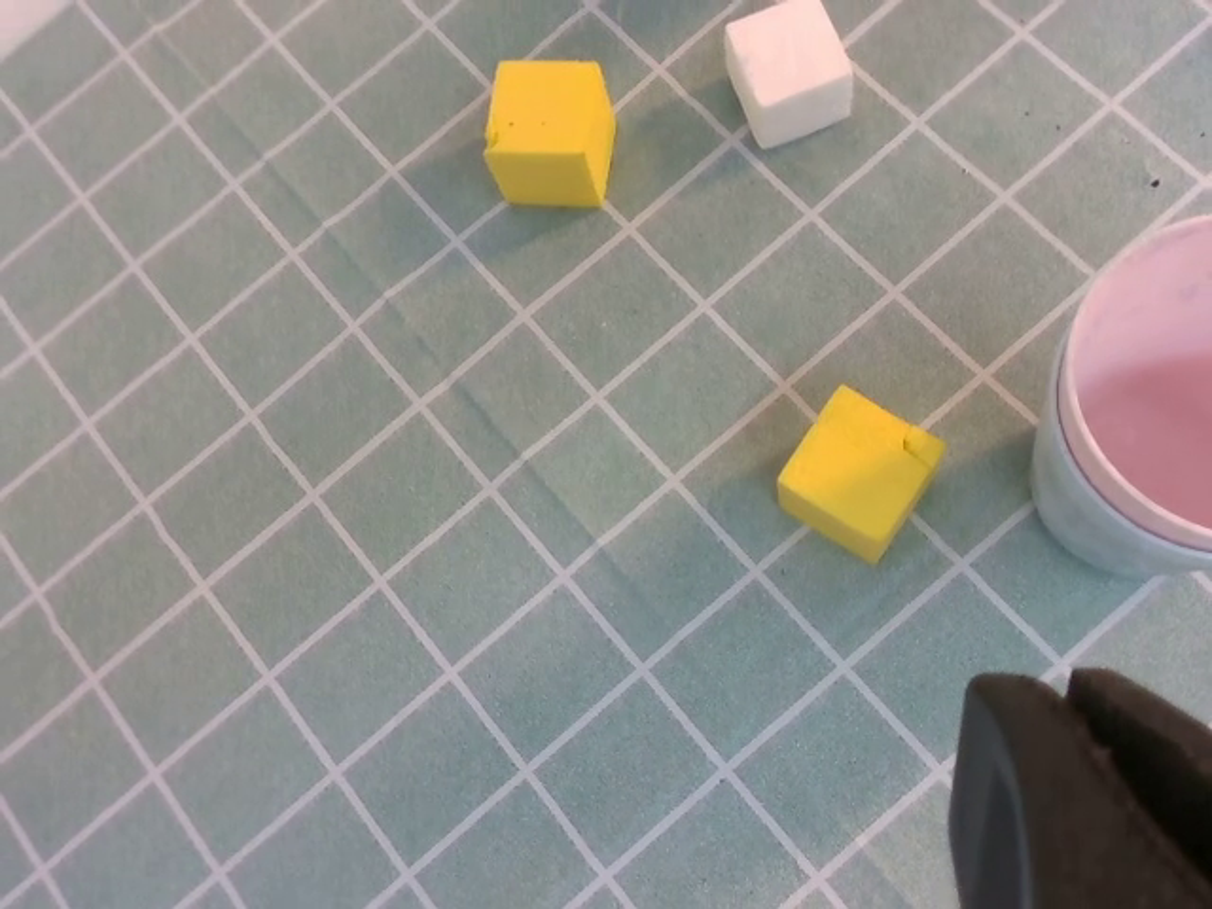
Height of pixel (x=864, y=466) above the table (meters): 0.036
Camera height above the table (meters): 0.361
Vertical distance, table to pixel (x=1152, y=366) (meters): 0.030
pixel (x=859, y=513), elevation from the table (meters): 0.036
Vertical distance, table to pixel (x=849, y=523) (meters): 0.035
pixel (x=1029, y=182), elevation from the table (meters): 0.000
